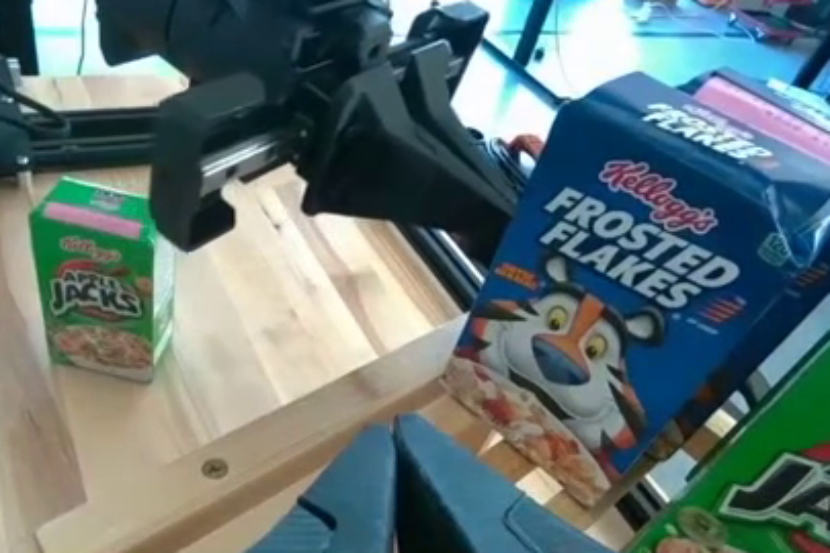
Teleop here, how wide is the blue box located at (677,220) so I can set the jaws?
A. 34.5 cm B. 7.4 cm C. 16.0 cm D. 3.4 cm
B

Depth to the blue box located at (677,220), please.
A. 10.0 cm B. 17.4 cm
B

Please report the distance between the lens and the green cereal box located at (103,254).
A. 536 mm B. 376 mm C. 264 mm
B

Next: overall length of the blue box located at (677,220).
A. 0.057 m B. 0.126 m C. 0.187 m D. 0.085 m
B

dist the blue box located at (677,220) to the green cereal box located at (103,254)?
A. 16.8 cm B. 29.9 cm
B

